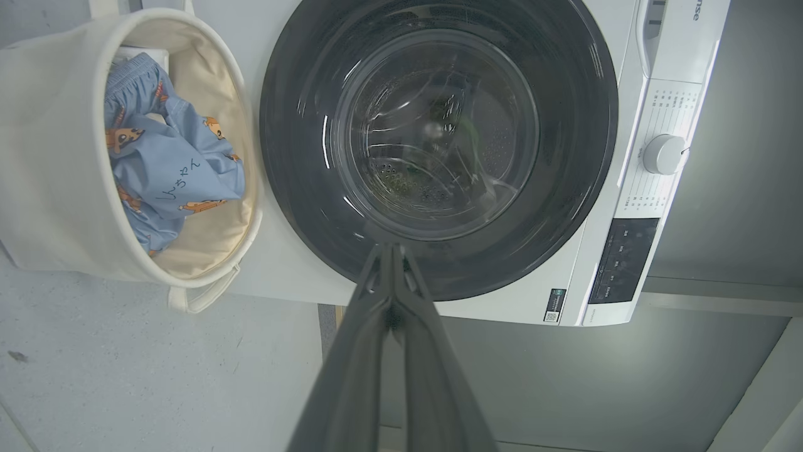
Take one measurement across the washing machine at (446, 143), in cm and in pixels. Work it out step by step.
Real size: about 59.0 cm
Edges: (258, 125), (682, 167)
Size in pixels = sqrt((682 - 258)^2 + (167 - 125)^2) = 426 px
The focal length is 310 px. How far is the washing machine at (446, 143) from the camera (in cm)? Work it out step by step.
Depth = focal length * real size / size in pixels = 310 * 59.0 / 426 = 42.9 cm
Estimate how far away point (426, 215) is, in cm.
49.5
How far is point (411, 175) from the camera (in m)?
0.495
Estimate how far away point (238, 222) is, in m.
0.477
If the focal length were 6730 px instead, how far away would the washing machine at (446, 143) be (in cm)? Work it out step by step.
Depth = focal length * real size / size in pixels = 6730 * 59.0 / 426 = 932.1 cm
